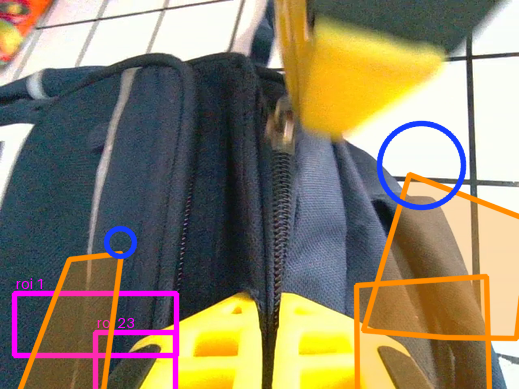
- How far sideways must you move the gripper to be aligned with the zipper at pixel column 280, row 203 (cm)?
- right: 0.5 centimetres
